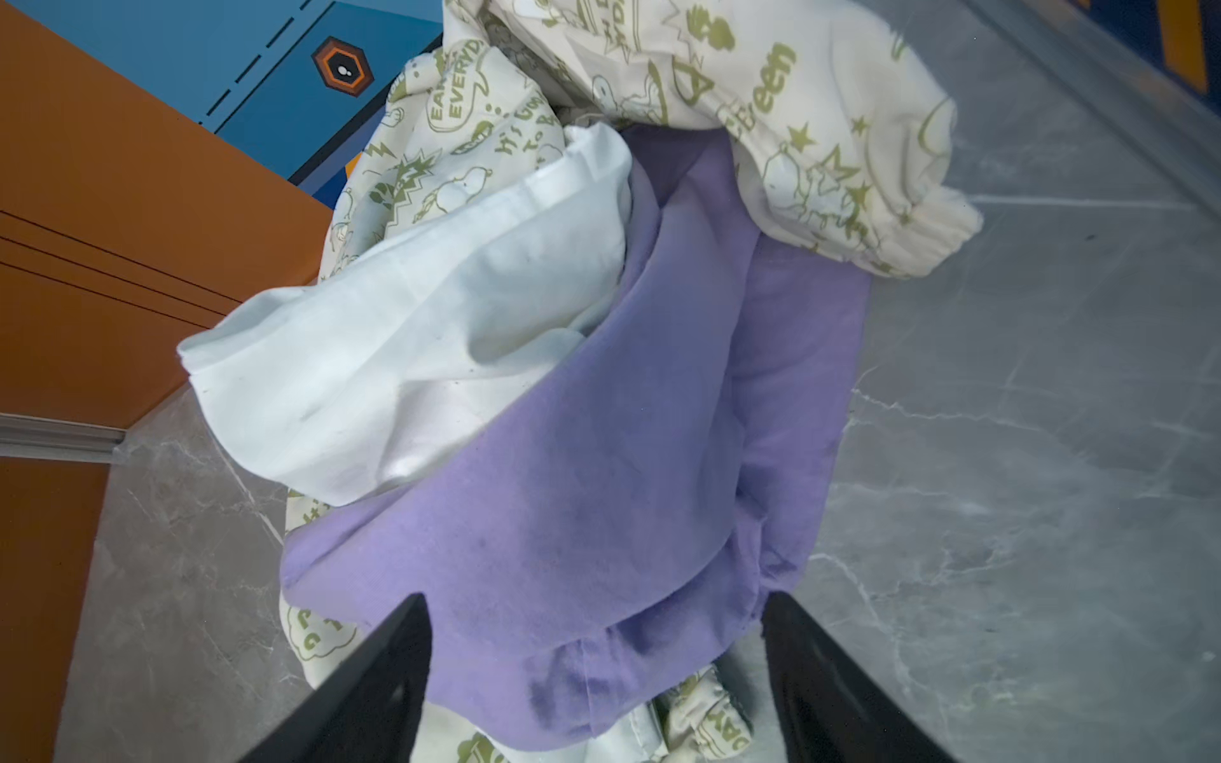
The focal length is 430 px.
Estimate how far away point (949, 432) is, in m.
0.207
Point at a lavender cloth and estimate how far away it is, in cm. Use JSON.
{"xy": [604, 536], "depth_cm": 15.0}
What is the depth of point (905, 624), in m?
0.197
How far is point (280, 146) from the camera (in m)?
0.424
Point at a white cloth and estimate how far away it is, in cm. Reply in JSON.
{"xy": [350, 377], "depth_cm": 14.8}
